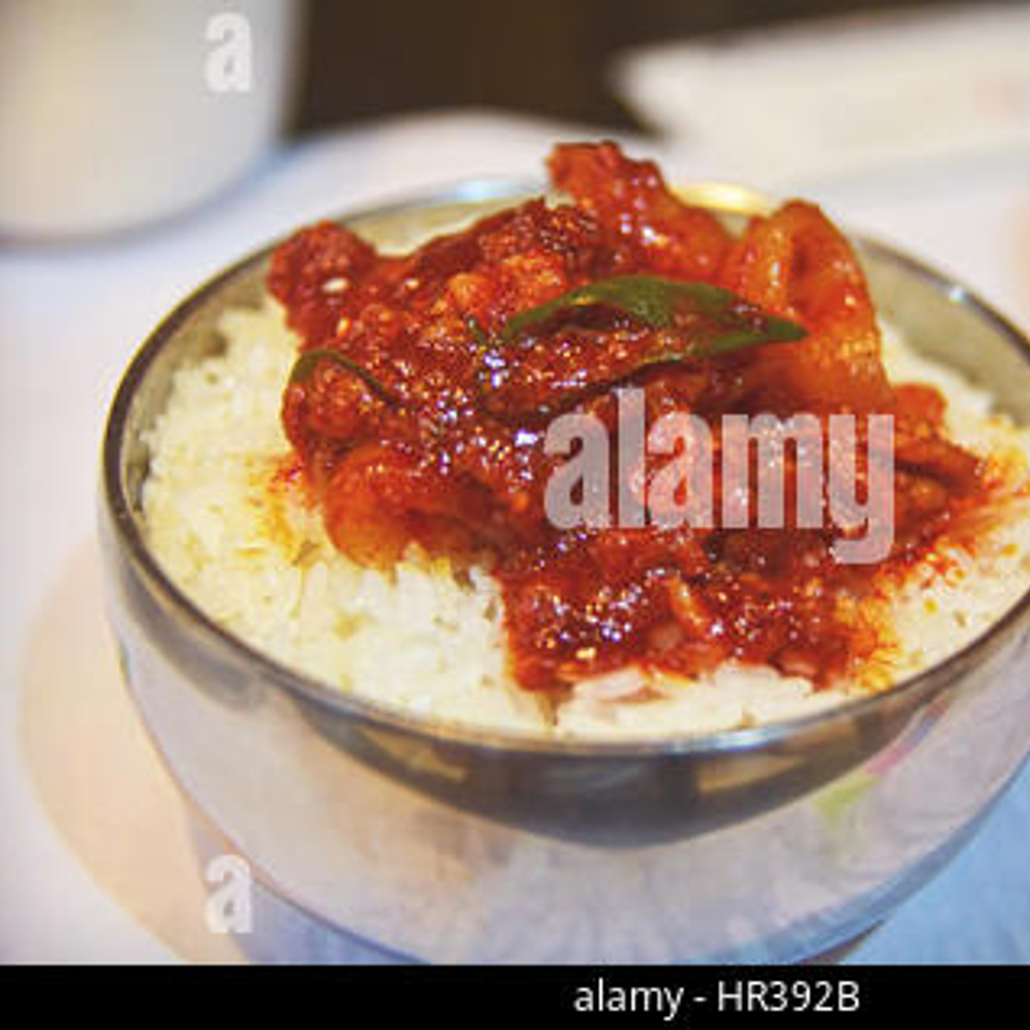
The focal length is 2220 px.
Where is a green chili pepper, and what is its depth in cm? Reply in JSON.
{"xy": [665, 309], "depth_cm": 25.8}
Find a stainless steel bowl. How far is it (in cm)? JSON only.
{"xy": [587, 808], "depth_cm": 23.0}
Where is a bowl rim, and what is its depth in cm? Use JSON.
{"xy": [549, 743], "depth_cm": 22.6}
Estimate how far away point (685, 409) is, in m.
0.257
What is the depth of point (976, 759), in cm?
24.9
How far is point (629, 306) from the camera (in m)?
0.256
